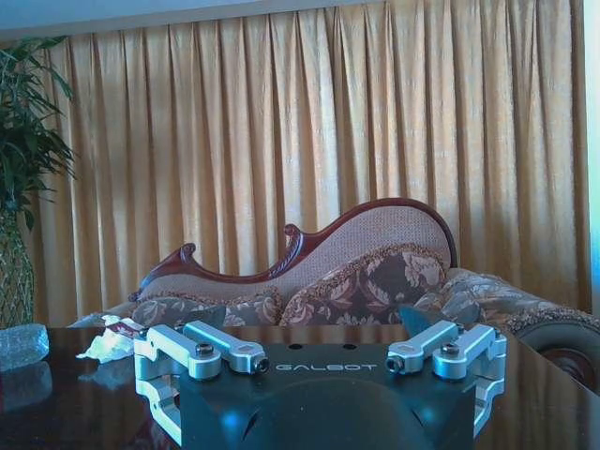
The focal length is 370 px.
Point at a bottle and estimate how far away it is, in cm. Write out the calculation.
Location: (20, 344)
Endpoints: (17, 326), (27, 365)
Apparent span = sqrt((27 - 17)^2 + (365 - 326)^2) = 40 px
True span: about 6.1 cm
Distance from the camera = focal length * true span / apparent span = 370 * 6.1 / 40 = 56.4 cm
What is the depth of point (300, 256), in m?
1.900
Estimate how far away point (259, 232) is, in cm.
245.3
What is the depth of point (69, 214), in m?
2.593
